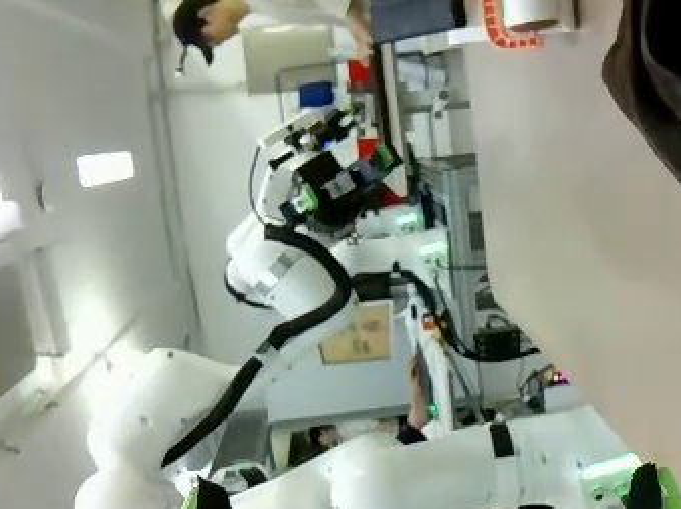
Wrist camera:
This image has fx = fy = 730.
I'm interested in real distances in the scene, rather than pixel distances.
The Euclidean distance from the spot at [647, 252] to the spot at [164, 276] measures 16.4 ft.
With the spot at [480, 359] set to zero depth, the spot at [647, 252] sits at -6.3 ft.
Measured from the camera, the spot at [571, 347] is 2.2 ft away.
